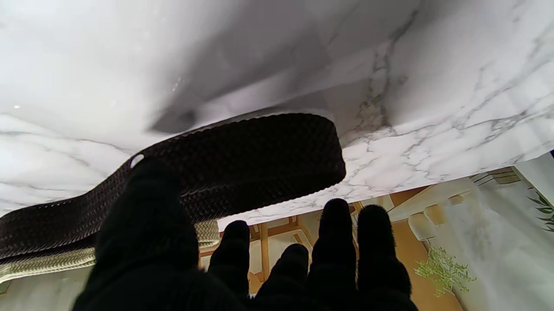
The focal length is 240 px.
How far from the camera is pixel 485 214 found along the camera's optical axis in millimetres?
697

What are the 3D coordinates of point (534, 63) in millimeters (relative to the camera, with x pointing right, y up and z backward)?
(140, 54, -123)

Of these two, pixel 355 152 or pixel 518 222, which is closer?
pixel 355 152

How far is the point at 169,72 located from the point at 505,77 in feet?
0.57

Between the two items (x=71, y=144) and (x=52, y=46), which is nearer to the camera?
(x=52, y=46)

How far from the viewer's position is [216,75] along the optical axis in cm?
9.1

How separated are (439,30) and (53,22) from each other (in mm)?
128

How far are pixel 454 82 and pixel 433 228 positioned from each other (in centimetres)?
72.9

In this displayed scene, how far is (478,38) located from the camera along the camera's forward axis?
0.10 metres

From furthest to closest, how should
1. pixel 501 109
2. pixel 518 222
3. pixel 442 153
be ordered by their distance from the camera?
pixel 518 222 > pixel 442 153 > pixel 501 109

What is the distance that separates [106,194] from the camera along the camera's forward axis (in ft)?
0.45

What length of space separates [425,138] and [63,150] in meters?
0.24

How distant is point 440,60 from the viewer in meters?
0.11

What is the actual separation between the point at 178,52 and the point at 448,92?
14.3 cm

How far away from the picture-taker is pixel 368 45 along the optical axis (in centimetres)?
9.2

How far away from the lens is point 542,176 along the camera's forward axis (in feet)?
2.35

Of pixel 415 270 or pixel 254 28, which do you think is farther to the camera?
pixel 415 270

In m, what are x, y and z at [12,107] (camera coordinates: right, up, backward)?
(-0.097, 0.022, -0.086)

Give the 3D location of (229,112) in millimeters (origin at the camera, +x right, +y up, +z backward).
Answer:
(-19, 23, -106)

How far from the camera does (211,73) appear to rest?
90mm

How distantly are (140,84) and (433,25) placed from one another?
113 mm

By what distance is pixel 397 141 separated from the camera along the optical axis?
190mm

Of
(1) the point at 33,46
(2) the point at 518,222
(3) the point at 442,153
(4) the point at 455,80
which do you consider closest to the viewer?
(1) the point at 33,46
